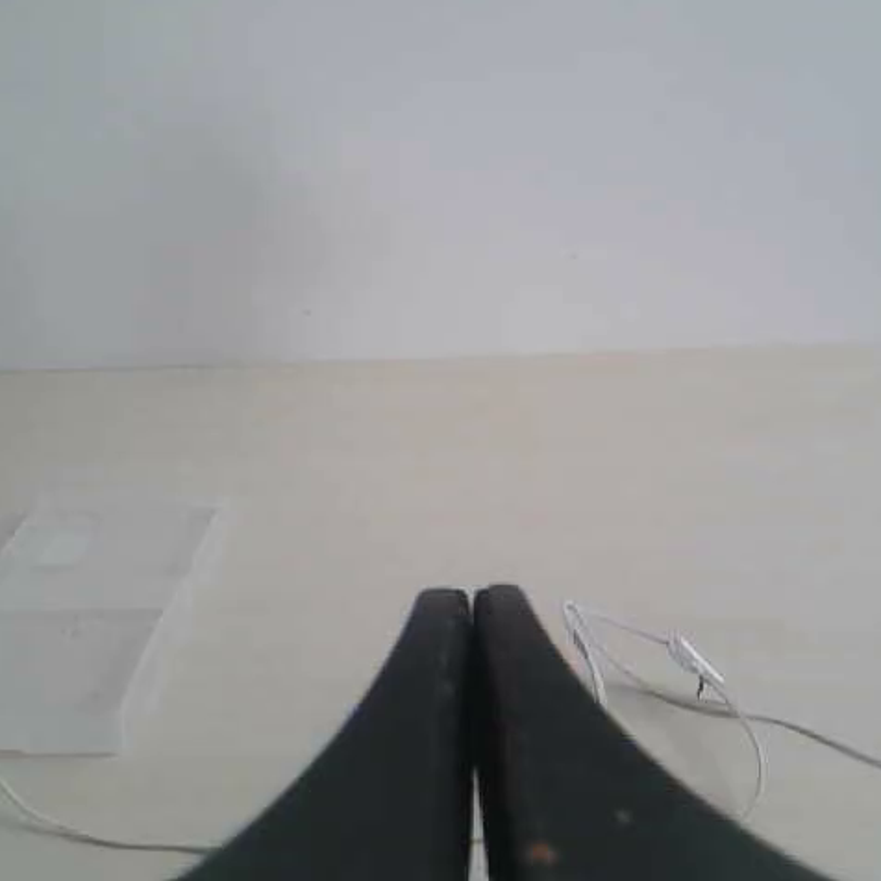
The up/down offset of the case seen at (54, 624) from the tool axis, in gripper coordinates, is 0.184m down.
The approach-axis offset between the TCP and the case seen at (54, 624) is 0.282m.
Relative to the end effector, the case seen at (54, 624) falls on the left.
